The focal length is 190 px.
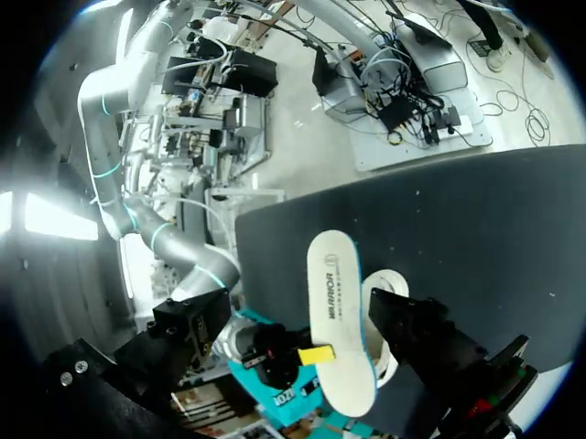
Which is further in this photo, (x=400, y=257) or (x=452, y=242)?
(x=400, y=257)

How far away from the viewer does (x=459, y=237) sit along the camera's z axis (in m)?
0.20

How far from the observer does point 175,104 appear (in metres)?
3.33

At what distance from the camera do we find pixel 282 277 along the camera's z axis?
1.749 ft

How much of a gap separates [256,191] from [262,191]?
0.05 meters

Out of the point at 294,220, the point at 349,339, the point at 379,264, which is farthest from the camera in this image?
the point at 294,220

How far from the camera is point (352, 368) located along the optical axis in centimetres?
16.4

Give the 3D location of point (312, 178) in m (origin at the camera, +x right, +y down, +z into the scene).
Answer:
(0.103, -0.342, 1.406)

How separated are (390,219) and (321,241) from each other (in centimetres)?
15.6

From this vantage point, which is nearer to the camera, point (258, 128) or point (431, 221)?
point (431, 221)

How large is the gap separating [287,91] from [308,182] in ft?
3.29

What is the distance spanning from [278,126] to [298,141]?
0.37 m

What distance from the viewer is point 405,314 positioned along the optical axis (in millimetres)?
64

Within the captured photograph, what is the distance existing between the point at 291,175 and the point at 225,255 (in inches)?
50.27

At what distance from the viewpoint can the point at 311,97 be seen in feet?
4.38

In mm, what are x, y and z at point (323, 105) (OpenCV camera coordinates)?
(131, -628, 876)

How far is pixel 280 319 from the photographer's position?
0.56 metres

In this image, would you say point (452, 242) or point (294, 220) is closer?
point (452, 242)

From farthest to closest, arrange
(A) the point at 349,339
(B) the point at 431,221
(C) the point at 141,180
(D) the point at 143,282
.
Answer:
(D) the point at 143,282 > (C) the point at 141,180 > (B) the point at 431,221 > (A) the point at 349,339

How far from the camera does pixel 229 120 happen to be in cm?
158.2

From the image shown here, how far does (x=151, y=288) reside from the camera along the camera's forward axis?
12.207 ft

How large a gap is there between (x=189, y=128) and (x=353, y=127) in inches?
66.79

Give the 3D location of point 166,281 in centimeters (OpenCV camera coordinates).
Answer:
(-355.5, 151.0, 415.3)
